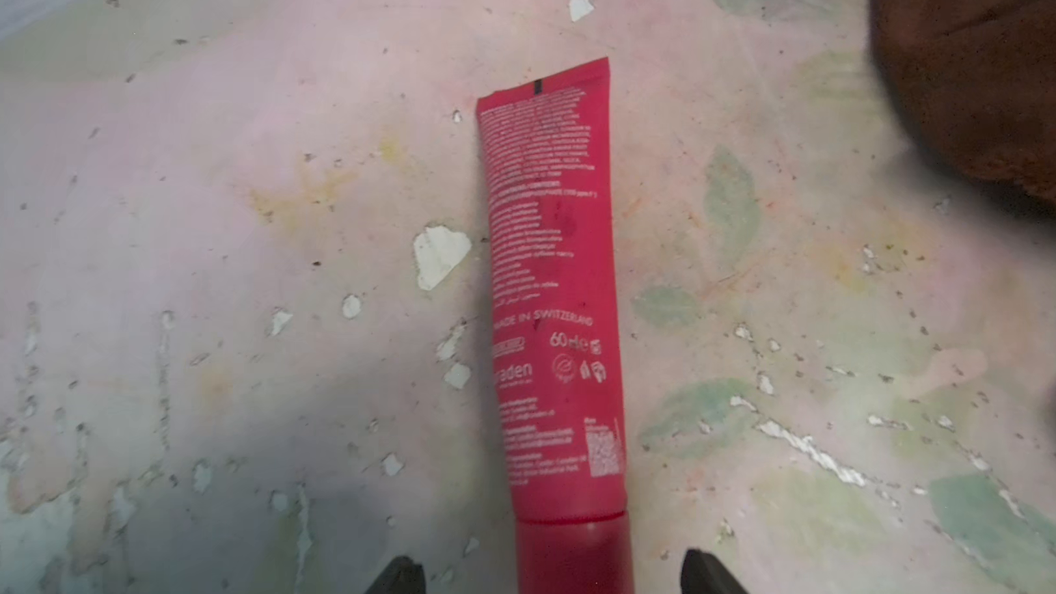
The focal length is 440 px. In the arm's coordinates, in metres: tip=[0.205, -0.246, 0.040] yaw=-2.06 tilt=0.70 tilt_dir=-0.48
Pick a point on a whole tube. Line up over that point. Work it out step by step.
Whole tube: at (557, 312)
Where the gripper would land: (555, 545)
Gap right in the image ~ 0.001 m
Gap up in the image ~ 0.050 m
Image right, in the arm's axes = (cos(yaw), sin(yaw)) = (cos(-2.06), sin(-2.06)) = (-0.470, -0.883)
Image up, in the arm's axes = (-sin(yaw), cos(yaw)) = (0.883, -0.470)
Move = gap right * image right + gap up * image up = 0.001 * (-0.470, -0.883) + 0.050 * (0.883, -0.470) = (0.044, -0.024) m
Goal = tip + move = (0.205, -0.246) + (0.044, -0.024) = (0.249, -0.270) m
Distance to move = sqrt(0.044**2 + (-0.024)**2) = 0.050 m
Lined up before the move (within 0.02 m)? 0.050 >= 0.02, so no
